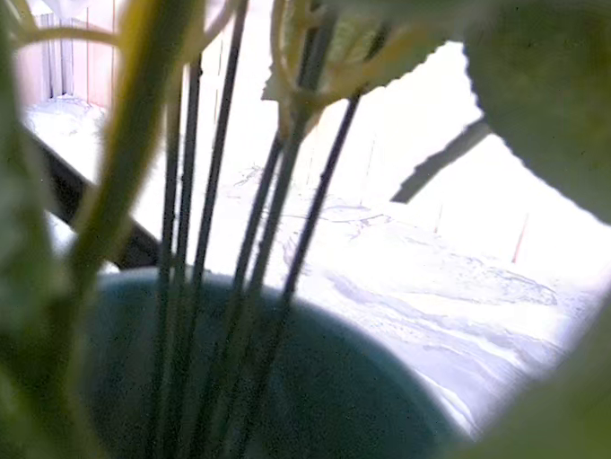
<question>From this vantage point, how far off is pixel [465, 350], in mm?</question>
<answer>Close to 464 millimetres.</answer>
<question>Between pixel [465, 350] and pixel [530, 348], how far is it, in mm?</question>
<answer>Roughly 48 millimetres.</answer>
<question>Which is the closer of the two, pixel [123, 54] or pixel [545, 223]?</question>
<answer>That would be pixel [123, 54].</answer>
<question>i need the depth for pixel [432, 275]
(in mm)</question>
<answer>541 millimetres or so.</answer>
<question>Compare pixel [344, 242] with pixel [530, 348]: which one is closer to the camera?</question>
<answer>Pixel [530, 348] is nearer.</answer>
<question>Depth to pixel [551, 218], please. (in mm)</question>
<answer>Maybe 596 millimetres.</answer>
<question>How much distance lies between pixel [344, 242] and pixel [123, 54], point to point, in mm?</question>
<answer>I'd say 504 millimetres.</answer>
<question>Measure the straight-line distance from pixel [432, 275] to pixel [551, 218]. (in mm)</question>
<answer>It's about 127 millimetres.</answer>
